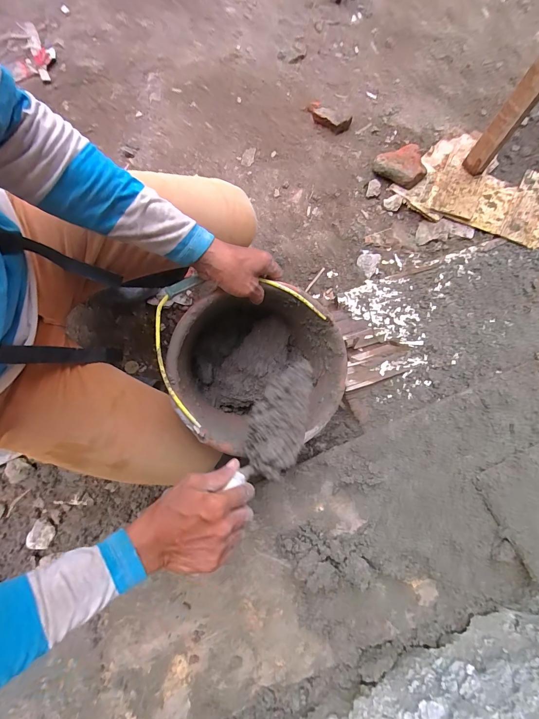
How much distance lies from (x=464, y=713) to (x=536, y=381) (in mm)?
556

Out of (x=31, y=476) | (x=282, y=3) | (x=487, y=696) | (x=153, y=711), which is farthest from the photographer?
(x=282, y=3)

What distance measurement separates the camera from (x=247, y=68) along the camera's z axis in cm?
104.4

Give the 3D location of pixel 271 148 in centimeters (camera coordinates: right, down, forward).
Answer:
(0.5, -59.9, 93.2)

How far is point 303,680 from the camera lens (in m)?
0.53

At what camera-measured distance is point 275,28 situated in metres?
1.11

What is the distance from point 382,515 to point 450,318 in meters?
0.46

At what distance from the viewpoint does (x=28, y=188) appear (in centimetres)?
33.9

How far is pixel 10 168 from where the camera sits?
0.32 meters

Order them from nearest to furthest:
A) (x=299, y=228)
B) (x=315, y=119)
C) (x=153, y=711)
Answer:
(x=153, y=711) < (x=299, y=228) < (x=315, y=119)

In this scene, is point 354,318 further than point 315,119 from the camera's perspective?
No

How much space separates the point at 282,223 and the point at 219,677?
92.9 centimetres

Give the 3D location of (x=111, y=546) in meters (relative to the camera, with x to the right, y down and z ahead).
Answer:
(-0.171, 0.202, 0.356)

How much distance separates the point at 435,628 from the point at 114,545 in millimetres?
533

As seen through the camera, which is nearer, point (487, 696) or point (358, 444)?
point (487, 696)

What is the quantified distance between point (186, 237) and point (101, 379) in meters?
0.27

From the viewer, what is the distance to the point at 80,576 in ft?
1.08

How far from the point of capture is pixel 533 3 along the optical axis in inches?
46.56

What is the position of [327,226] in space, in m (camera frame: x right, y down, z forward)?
(0.150, -0.346, 0.854)

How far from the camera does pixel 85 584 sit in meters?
0.33

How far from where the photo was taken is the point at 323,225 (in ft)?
2.80

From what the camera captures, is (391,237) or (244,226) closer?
(244,226)

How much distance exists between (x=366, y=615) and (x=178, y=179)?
0.78 metres
